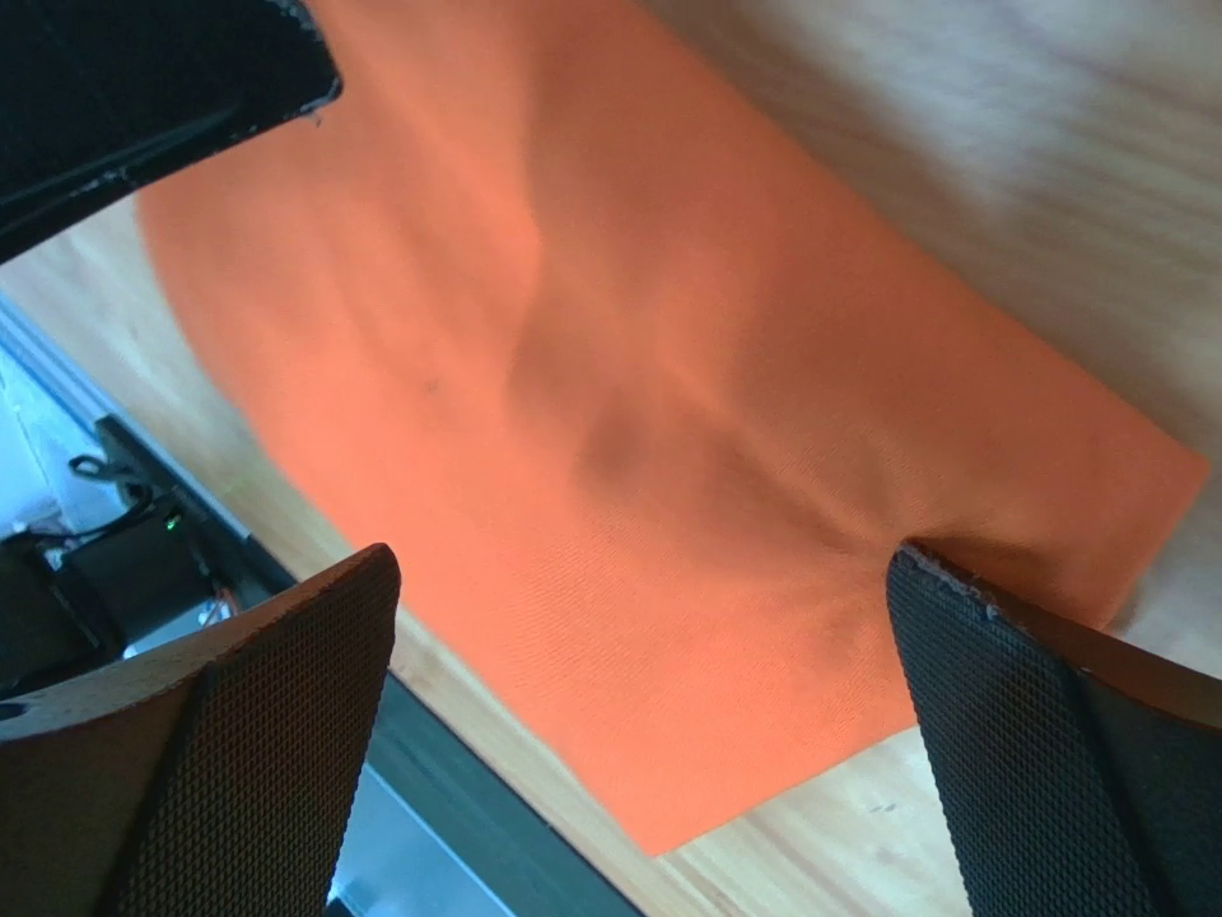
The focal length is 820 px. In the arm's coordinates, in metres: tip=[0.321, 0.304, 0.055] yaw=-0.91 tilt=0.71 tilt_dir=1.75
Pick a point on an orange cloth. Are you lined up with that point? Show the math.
Orange cloth: at (607, 371)
Spot straight below the gripper: (733, 478)
Error right in the picture ≈ -0.034 m
Error up in the picture ≈ 0.013 m
Picture right, in the arm's axes = (cos(yaw), sin(yaw)) = (cos(-0.91), sin(-0.91)) = (0.614, -0.790)
Picture up, in the arm's axes = (-sin(yaw), cos(yaw)) = (0.790, 0.614)
Move = error right * picture right + error up * picture up = -0.034 * (0.614, -0.790) + 0.013 * (0.790, 0.614) = (-0.011, 0.035) m
Goal = tip + move = (0.321, 0.304) + (-0.011, 0.035) = (0.310, 0.339) m
Length of the move = sqrt((-0.011)^2 + 0.035^2) = 0.037 m
Lined up (within 0.02 m)? 0.037 >= 0.02, so no
